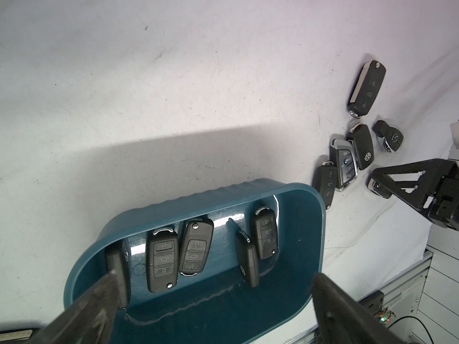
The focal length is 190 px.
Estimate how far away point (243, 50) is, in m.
0.20
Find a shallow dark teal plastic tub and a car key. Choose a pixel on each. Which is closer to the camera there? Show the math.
Shallow dark teal plastic tub: at (210, 310), depth ~ 23.6 cm
Car key: at (162, 248), depth ~ 19.7 cm
Depths: 19.7 < 23.6
Answer: car key
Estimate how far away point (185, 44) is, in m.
0.18
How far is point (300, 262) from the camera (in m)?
0.24
